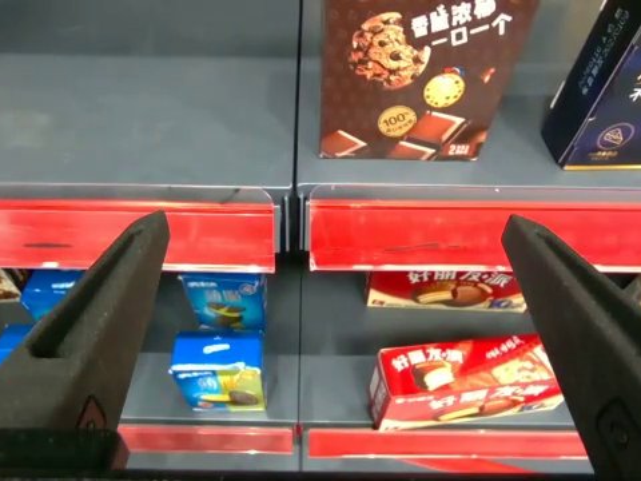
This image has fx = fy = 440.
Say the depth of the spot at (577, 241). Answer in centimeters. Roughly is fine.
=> 25 centimeters
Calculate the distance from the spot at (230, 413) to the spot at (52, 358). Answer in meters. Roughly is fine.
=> 0.51 meters
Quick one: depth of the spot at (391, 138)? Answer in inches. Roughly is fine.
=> 9 inches
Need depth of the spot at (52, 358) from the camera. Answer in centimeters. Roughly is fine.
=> 7 centimeters
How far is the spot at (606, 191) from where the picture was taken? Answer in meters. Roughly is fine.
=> 0.24 meters
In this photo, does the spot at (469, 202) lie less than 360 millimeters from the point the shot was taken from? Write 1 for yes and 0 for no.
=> 1
